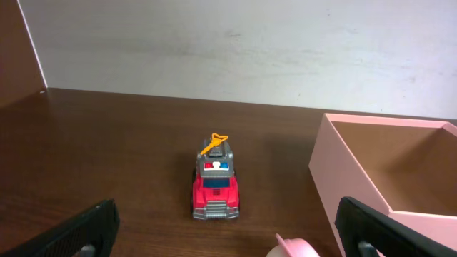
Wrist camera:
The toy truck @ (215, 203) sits 0.191 meters from the gripper's fingertips.
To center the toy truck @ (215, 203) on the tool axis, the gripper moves 0.017 meters to the left and 0.130 meters down.
